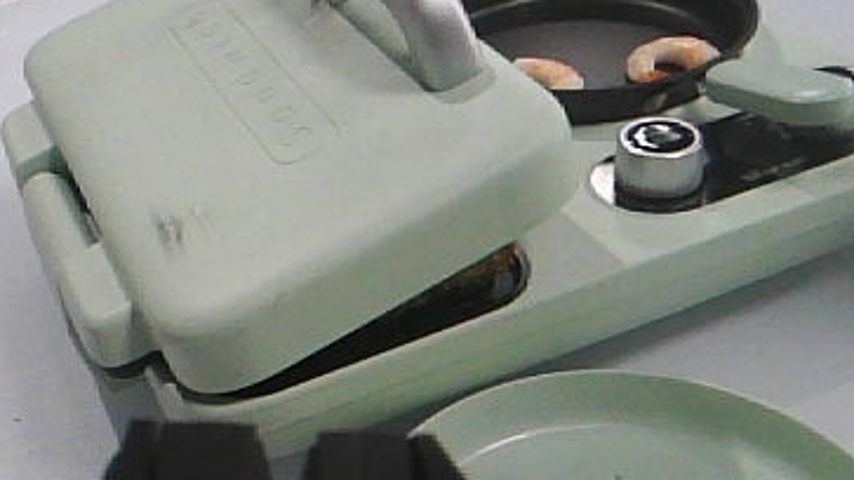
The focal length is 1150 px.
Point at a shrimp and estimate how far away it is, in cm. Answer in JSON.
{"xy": [659, 57], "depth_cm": 55.2}
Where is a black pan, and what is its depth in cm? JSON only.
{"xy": [577, 3], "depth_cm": 62.3}
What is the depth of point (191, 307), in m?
0.38
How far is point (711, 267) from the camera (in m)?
0.45
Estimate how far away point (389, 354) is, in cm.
40.8
